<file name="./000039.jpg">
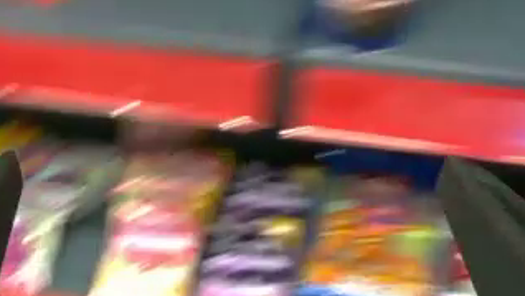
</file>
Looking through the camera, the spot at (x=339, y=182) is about 72.4 cm away.
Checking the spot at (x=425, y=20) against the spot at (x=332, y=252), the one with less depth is the spot at (x=425, y=20).
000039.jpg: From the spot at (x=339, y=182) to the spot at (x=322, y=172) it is 3.0 cm.
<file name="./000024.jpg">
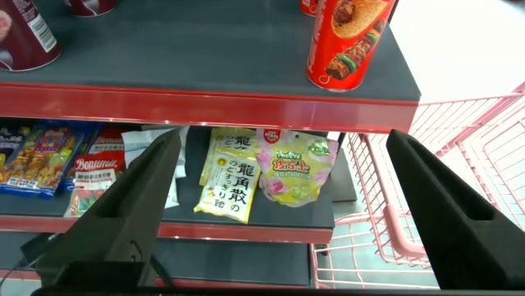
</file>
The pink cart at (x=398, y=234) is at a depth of 40.9 cm.
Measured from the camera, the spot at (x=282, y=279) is 92.5 cm away.
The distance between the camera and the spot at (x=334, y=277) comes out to 96.2 cm.
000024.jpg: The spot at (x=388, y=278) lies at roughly 104.0 cm from the camera.
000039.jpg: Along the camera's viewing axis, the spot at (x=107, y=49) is 32.9 cm out.
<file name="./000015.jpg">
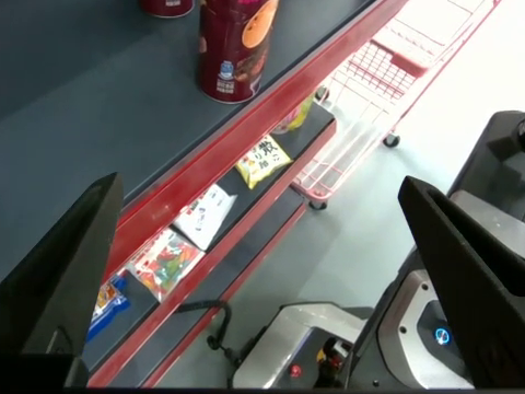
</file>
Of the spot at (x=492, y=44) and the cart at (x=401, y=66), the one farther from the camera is the spot at (x=492, y=44).
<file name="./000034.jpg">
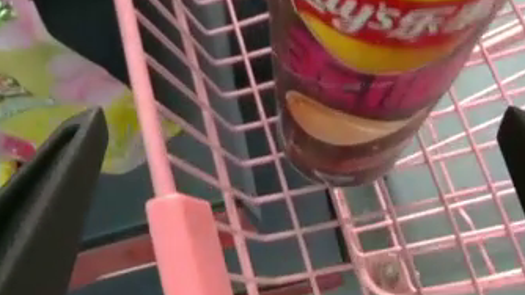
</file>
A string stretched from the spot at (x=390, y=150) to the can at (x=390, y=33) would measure 9.3 cm.
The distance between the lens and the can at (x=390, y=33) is 11.4 cm.
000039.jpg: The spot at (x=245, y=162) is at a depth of 76.4 cm.
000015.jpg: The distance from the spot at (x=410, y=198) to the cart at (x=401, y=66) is 77.8 cm.
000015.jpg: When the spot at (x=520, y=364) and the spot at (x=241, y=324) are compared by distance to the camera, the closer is the spot at (x=520, y=364).
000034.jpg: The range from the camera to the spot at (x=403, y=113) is 16.1 cm.
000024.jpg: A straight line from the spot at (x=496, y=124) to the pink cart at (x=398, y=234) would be 50.0 cm long.
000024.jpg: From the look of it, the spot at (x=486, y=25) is 217.3 cm from the camera.
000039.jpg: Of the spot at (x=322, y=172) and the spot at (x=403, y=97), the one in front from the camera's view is the spot at (x=403, y=97).
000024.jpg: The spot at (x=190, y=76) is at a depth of 30.5 cm.
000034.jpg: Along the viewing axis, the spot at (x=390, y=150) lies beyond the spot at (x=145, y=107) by 2.9 cm.
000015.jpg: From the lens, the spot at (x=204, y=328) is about 110.8 cm away.
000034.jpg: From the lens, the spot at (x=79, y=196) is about 10.2 cm away.
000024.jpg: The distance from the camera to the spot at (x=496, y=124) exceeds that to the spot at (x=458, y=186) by 58.1 cm.
